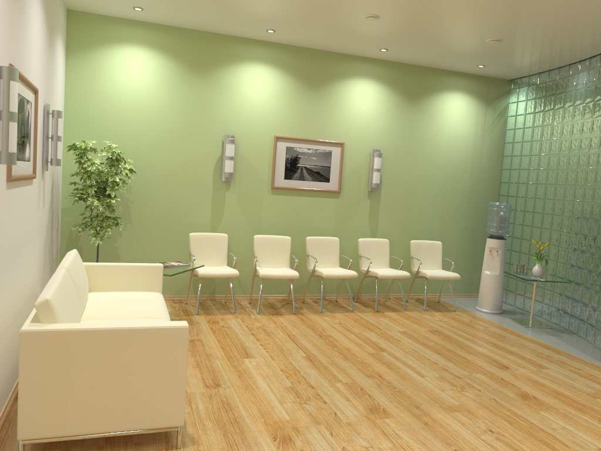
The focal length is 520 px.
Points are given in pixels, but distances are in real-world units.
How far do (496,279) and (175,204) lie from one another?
436 cm

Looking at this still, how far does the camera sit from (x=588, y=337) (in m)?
5.99

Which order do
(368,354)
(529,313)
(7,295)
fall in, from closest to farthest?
(7,295) < (368,354) < (529,313)

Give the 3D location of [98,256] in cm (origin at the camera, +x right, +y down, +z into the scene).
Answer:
(-222, 34, 571)

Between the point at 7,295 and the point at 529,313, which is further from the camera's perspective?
the point at 529,313

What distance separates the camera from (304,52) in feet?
22.4

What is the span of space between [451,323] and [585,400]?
2200 millimetres

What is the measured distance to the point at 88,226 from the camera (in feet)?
18.5

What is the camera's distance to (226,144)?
649 centimetres

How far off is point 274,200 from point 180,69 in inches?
79.0

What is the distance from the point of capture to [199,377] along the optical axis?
4.15 m

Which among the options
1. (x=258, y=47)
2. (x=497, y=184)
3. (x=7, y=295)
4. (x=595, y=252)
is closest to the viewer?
(x=7, y=295)

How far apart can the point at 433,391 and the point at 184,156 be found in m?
4.04

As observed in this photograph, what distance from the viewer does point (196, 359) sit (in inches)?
179

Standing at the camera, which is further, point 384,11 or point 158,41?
point 158,41

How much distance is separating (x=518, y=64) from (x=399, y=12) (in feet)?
8.50

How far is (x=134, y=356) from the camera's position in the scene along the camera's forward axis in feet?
9.53

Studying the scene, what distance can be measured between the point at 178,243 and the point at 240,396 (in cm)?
309

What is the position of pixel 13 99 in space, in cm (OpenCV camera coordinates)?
(-143, -63, 259)

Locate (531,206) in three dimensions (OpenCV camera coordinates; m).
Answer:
(3.26, -0.27, 7.35)

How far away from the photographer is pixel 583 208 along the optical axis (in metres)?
6.30

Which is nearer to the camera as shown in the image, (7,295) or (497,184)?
(7,295)

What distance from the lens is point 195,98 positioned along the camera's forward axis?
21.1ft
